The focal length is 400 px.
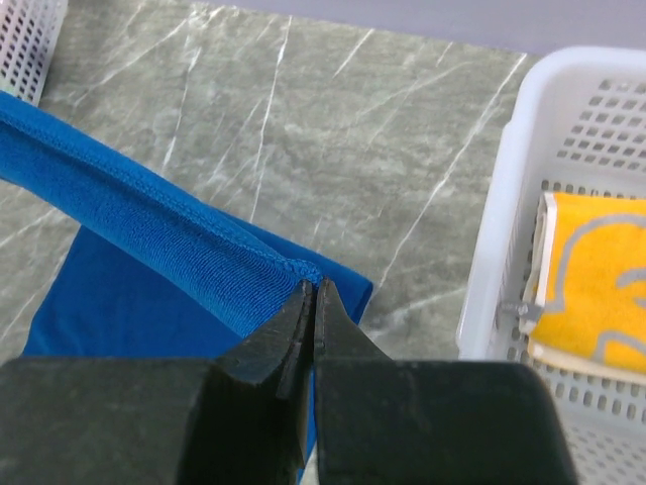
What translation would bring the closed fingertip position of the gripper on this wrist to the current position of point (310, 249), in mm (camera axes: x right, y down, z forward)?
(-13, -11, 210)

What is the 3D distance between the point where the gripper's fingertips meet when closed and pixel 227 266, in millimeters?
49

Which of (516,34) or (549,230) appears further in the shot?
(516,34)

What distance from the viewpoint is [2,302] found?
0.40 metres

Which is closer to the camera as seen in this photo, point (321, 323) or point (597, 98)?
point (321, 323)

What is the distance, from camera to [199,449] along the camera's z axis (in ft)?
0.10

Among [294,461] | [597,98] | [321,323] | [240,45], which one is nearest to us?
[294,461]

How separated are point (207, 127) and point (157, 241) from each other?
25.1 cm

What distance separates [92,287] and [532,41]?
1.561ft

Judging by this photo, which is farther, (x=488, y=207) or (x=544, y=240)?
(x=544, y=240)

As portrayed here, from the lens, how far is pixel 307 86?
1.318 ft

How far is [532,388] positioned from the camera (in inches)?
1.28

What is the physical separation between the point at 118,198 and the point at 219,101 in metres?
0.24

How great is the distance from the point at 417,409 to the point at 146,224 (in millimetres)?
194

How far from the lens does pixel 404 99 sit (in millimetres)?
379

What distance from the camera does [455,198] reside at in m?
0.35

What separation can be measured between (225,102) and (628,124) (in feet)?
1.16

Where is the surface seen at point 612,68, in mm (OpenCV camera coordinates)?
(177, -108, 247)

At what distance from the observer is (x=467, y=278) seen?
0.33m

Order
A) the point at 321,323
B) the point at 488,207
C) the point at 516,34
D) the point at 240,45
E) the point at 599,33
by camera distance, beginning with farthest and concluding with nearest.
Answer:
the point at 240,45
the point at 516,34
the point at 599,33
the point at 488,207
the point at 321,323

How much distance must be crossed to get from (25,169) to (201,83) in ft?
0.73

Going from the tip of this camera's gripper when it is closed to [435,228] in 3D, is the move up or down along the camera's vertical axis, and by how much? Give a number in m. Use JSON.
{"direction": "up", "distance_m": 0.029}

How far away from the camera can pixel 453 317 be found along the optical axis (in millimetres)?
324

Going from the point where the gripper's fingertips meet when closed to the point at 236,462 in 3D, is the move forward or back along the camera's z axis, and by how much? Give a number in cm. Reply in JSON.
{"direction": "back", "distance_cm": 10.5}

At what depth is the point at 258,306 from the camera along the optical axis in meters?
0.17

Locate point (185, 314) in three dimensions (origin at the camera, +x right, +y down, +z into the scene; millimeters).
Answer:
(-132, 67, 358)

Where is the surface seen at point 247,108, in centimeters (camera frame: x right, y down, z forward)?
(-8.6, -13.6, 40.8)
